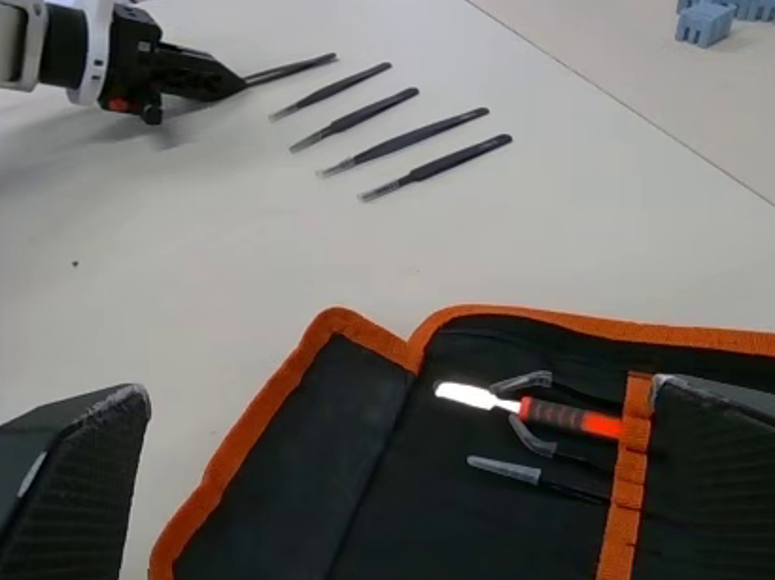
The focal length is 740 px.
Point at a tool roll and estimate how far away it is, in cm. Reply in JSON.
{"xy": [341, 554], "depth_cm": 23.6}
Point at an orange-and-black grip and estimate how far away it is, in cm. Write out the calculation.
Pixel: (539, 412)
Edges: (521, 407), (620, 430)
Apparent size = √((620 - 521)² + (430 - 407)²) = 102 px
Real size ≈ 3.4 cm
Distance = focal length · real size / apparent size = 740 · 3.4 / 102 = 24.7 cm
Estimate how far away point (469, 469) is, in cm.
25.2
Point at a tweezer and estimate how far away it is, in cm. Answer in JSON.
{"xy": [375, 110], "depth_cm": 46.5}
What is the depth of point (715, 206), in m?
0.358
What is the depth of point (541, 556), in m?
0.226
